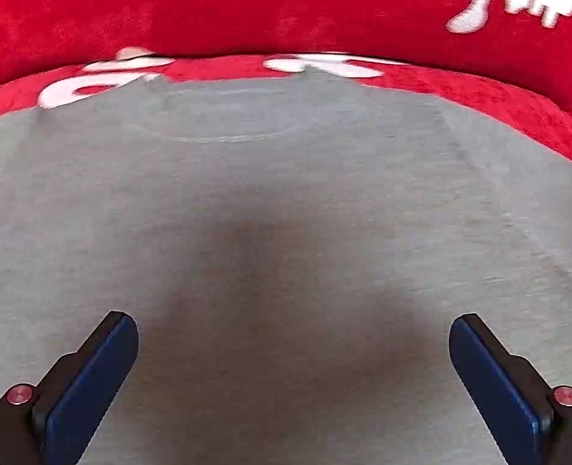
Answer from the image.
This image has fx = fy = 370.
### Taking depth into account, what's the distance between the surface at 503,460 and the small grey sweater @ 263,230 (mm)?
The real-world distance between the surface at 503,460 and the small grey sweater @ 263,230 is approximately 161mm.

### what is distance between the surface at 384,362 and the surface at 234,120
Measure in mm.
The surface at 384,362 and the surface at 234,120 are 178mm apart.

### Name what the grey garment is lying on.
a red plush cover

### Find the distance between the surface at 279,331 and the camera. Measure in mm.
Looking through the camera, the surface at 279,331 is about 158mm away.

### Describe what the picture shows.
A grey garment lies spread out on a red plush cover with white markings, with two dark gripper fingers visible at the lower corners.

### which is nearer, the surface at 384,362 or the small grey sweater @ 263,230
Comparing the surface at 384,362 with the small grey sweater @ 263,230, the nearer to the camera is the surface at 384,362.

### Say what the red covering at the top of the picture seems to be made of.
soft plush fabric

